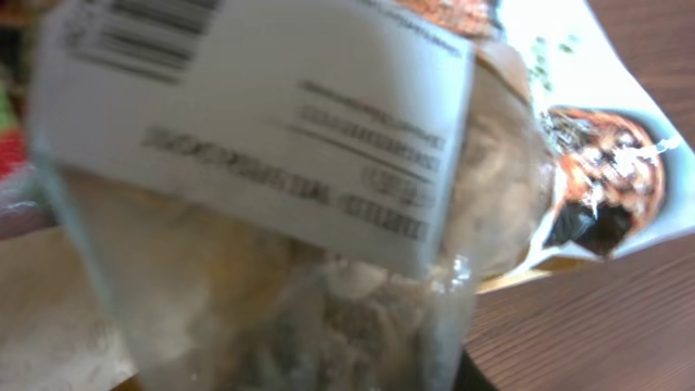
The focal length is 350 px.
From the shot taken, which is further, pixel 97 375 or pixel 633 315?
pixel 633 315

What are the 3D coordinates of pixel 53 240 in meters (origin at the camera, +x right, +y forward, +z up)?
(-0.112, 0.132, -0.017)

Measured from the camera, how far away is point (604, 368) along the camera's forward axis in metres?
0.320

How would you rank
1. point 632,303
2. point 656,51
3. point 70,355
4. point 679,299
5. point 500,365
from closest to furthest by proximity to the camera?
point 70,355, point 656,51, point 500,365, point 632,303, point 679,299

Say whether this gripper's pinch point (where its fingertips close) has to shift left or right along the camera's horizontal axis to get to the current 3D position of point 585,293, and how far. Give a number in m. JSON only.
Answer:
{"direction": "right", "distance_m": 0.183}

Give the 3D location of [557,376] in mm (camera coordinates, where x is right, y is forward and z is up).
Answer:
(176, 295, -152)

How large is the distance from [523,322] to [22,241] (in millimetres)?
285

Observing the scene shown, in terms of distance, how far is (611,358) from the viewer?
318 millimetres

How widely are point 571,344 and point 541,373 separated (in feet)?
0.113

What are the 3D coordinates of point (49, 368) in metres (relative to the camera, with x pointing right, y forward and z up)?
(-0.127, 0.147, -0.073)

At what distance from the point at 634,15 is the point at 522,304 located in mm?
188

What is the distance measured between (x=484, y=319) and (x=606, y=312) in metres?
0.134

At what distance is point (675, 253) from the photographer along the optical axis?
0.975 feet

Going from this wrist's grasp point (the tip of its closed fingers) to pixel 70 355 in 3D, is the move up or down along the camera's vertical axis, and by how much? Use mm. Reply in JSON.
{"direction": "down", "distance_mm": 34}

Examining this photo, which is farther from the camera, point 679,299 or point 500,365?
point 679,299

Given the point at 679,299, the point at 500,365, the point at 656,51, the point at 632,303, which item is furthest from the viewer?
the point at 679,299

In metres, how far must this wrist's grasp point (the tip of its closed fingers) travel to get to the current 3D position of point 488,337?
0.188

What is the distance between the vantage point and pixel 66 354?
0.148m

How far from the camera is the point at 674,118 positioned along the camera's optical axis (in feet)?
0.781

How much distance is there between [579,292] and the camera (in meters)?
0.266

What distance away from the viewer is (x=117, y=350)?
15.5cm

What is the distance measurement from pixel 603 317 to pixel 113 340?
34.5cm

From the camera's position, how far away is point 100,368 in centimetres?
15.5

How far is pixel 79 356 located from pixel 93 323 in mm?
17

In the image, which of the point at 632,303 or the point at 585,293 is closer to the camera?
the point at 585,293

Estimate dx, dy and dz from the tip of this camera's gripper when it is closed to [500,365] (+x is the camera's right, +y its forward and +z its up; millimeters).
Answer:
(113, 164, -92)

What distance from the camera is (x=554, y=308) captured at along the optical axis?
26.1 cm
